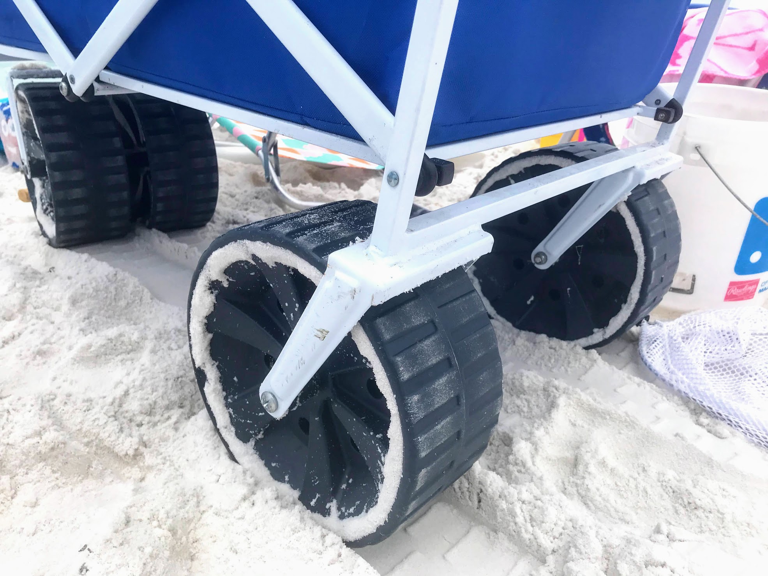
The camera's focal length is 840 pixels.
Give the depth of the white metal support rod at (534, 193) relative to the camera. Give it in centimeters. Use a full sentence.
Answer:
Along the camera's viewing axis, the white metal support rod at (534, 193) is 73.0 cm out.
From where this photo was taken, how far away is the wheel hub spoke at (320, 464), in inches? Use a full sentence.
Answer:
From the viewpoint of this photo, the wheel hub spoke at (320, 464) is 29.6 in away.
